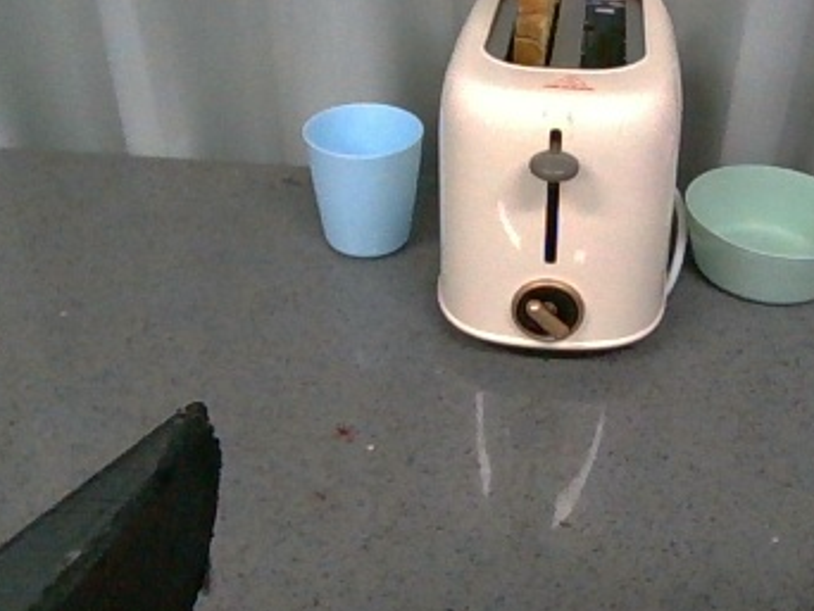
To tow the toaster toward the nearer side edge of the picture, do you pull it left? No.
If the arm must stay on the far side of the blue cup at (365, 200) from the toaster, which side of the blue cup should it be on, left or right? Left.
